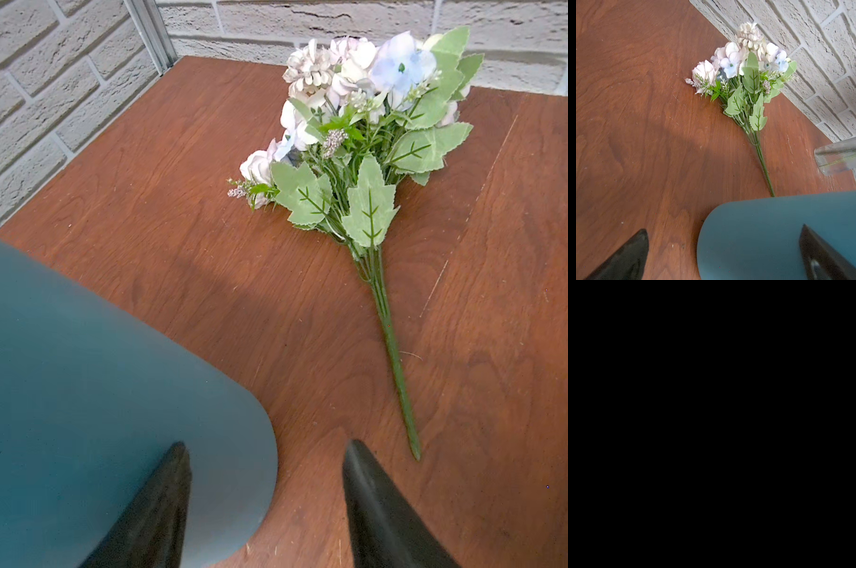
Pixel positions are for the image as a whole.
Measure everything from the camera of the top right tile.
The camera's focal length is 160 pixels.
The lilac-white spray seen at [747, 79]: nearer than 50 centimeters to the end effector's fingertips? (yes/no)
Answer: yes
